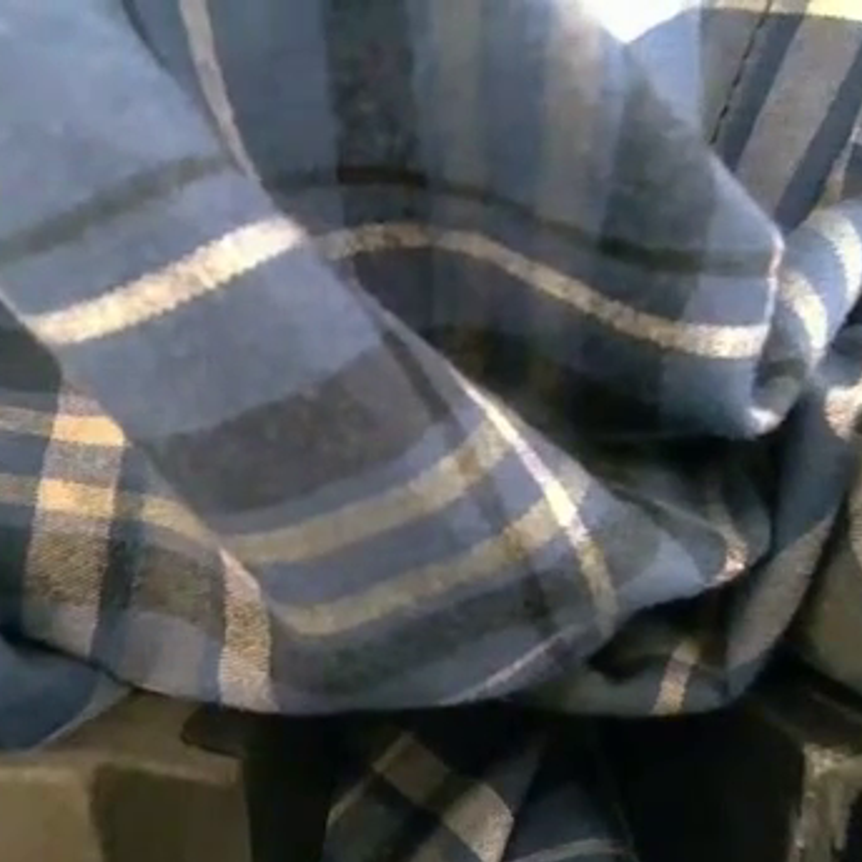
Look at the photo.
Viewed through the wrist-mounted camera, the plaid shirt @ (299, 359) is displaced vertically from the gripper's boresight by 4 cm up.
